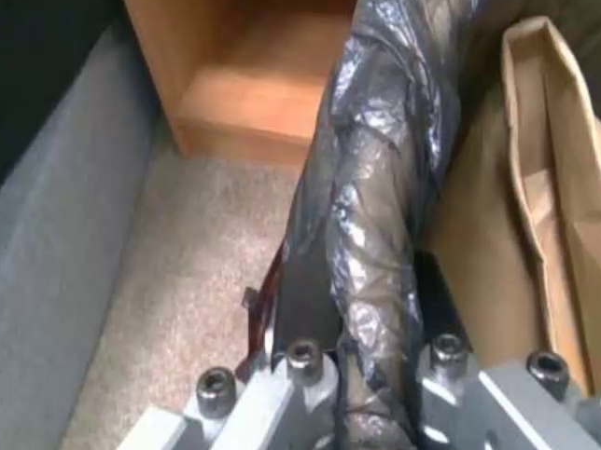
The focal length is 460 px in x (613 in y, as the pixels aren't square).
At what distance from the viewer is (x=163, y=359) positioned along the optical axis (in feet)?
1.793

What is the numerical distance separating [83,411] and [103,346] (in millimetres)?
61

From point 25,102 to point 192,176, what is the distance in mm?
250

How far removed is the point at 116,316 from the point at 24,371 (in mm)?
131

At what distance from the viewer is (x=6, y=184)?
1.443 feet

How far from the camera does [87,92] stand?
1.681 ft

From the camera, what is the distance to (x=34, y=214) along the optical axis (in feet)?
1.495

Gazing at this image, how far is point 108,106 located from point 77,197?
93 millimetres

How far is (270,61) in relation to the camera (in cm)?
66.0

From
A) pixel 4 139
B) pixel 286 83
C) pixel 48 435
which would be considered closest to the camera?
pixel 4 139

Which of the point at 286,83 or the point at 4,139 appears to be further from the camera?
the point at 286,83

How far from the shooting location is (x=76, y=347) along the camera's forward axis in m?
0.532

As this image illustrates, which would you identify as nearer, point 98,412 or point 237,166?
point 98,412

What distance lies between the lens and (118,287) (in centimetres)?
60.1

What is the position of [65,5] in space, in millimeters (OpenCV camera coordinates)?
(-234, -165, 464)

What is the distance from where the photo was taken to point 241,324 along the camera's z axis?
0.546 m

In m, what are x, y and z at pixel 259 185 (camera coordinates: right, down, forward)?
(-0.056, -0.041, 0.639)

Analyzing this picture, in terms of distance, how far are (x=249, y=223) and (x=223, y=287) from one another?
7.6cm

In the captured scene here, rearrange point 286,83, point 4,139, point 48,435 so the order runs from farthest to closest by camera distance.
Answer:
point 286,83 → point 48,435 → point 4,139

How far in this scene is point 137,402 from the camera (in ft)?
1.736

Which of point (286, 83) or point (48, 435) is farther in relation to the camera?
point (286, 83)

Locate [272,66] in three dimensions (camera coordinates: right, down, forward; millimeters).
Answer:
(-40, -169, 655)

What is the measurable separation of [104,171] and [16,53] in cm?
15.4
